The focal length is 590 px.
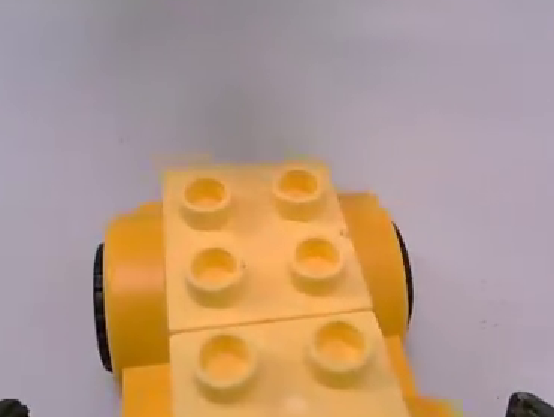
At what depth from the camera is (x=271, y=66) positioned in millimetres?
211

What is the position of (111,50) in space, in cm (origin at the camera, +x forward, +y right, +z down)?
(21.6, -6.2, -5.9)

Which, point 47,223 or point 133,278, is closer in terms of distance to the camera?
point 133,278

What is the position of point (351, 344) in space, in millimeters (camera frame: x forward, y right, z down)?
(87, 11, 20)

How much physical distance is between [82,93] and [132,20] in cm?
5.1

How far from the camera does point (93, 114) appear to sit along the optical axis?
0.189 m

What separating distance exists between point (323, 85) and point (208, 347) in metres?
0.136

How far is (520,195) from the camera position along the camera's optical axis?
16.7cm

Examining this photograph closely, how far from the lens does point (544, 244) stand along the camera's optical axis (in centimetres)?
15.4

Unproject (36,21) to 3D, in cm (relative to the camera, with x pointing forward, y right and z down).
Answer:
(23.0, -9.5, -7.4)

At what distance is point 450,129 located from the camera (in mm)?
188

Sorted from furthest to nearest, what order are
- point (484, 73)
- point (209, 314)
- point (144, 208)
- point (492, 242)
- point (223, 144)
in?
point (484, 73) → point (223, 144) → point (492, 242) → point (144, 208) → point (209, 314)

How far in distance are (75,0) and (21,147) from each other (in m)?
0.095

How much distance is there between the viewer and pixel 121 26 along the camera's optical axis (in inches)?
9.00

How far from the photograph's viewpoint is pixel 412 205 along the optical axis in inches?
6.43

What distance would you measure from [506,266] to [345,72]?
0.094 metres

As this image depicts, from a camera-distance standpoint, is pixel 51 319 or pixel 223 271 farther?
pixel 51 319

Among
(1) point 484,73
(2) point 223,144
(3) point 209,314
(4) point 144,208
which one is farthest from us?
(1) point 484,73

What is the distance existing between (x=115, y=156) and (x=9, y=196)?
3.2cm

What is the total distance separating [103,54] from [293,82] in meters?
0.071

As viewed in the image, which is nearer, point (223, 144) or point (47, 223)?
point (47, 223)

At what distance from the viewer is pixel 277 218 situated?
0.104m

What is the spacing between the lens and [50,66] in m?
0.207
